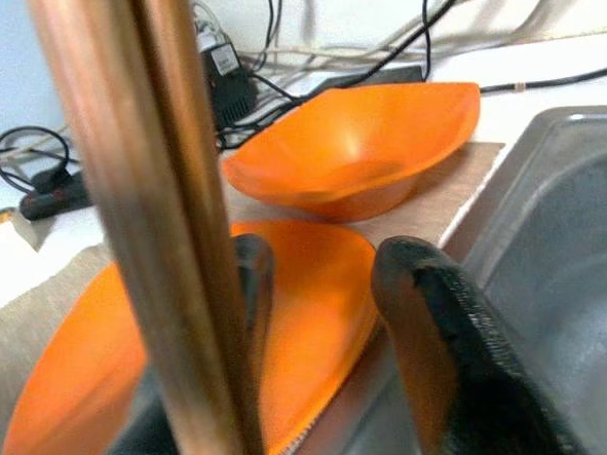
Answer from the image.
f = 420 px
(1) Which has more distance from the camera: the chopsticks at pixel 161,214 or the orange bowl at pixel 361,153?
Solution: The orange bowl is the farther one.
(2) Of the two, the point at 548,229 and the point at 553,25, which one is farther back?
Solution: The point at 553,25 is further away.
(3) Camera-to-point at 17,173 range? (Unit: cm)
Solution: I'd say 64.5 centimetres.
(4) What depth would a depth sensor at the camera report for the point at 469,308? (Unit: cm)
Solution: 6.7 centimetres or so.
